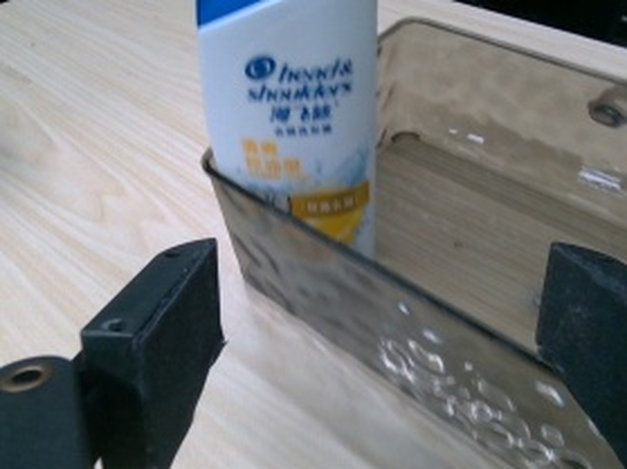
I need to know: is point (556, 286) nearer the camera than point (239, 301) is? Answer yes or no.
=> yes
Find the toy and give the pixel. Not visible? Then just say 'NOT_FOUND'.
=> NOT_FOUND
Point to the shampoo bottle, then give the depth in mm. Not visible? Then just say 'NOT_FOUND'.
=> (291, 88), 154 millimetres
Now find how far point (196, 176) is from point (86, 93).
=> 141 millimetres
